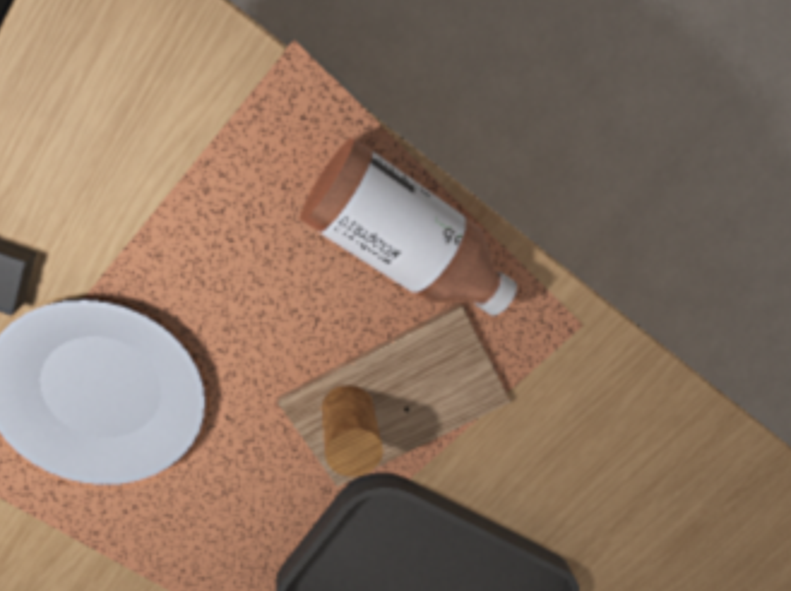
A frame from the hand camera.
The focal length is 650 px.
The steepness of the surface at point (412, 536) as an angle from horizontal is 0 deg.
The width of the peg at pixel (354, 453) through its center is 4.3 cm.
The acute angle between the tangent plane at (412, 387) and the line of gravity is 90 deg.
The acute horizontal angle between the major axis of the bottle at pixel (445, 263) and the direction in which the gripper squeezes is 35 deg.
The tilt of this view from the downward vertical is 24 deg.
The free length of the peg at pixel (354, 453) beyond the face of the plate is 6.3 cm.
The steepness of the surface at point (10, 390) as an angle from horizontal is 25 deg.
